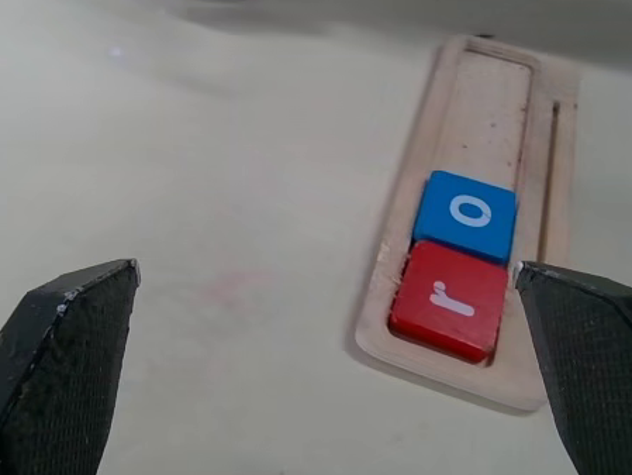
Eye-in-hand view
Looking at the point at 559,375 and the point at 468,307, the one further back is the point at 468,307.
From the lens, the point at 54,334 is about 7 cm away.
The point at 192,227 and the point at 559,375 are 13 cm apart.
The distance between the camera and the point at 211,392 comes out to 15 cm.
